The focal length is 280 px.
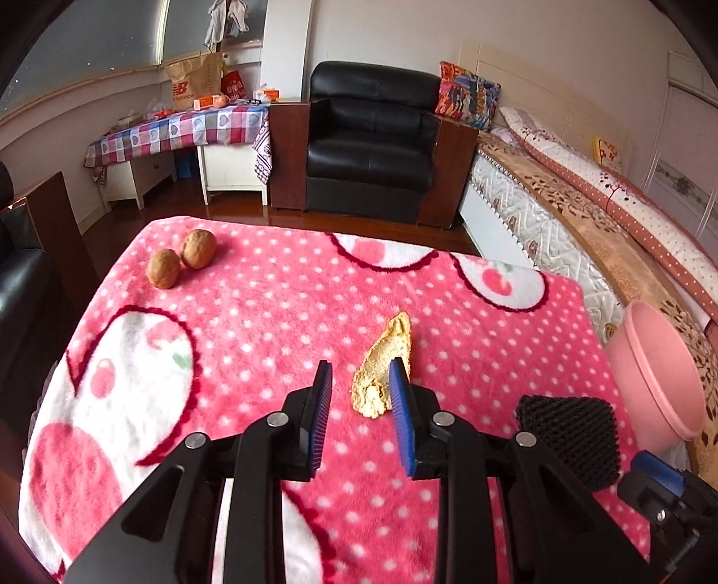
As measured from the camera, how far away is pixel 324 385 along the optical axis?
0.10 metres

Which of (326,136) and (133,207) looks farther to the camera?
(133,207)

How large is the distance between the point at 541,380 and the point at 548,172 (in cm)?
101.7

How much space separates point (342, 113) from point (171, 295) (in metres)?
1.49

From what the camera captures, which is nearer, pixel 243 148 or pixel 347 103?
pixel 243 148

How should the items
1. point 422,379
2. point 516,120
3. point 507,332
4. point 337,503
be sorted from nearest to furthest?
point 337,503 → point 422,379 → point 507,332 → point 516,120

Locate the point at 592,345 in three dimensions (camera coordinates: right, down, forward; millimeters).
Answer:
(238, 51, 205)

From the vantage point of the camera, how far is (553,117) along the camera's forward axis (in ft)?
4.10

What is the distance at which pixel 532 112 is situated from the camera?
1260 millimetres

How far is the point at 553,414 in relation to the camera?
0.472ft

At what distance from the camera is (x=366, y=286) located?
0.761ft

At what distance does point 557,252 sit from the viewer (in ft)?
1.92

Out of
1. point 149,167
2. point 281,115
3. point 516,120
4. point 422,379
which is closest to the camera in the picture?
point 422,379

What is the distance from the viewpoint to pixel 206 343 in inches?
6.79

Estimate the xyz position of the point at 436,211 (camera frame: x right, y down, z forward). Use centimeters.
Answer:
(36.6, -40.4, 124.5)

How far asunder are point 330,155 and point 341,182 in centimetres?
13.3

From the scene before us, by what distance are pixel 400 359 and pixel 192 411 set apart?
0.424 ft

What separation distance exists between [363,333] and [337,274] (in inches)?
2.49

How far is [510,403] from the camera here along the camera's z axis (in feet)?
0.55

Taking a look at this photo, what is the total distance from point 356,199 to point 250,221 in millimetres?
513

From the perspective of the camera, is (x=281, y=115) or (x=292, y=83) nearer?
(x=281, y=115)

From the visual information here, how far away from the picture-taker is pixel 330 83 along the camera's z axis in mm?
1247

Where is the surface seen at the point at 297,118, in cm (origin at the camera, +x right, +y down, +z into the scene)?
(-26.0, -73.7, 95.7)
